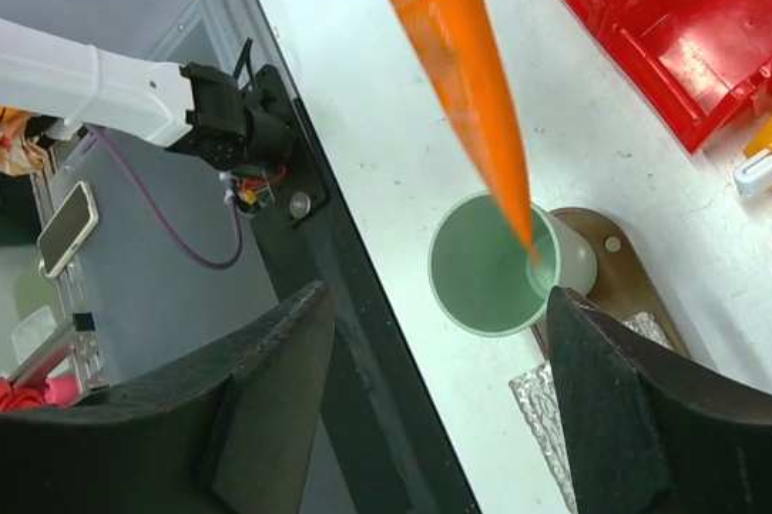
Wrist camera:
how much left or right till im lined up with the green cup at (490, 288)
(in inches) Just the number. Positive means right. -> 1.3
How much further along its pointing direction must the tool tip go to reach the level of the green cup at (490, 288) (inches)? Just the number. -> 5.7
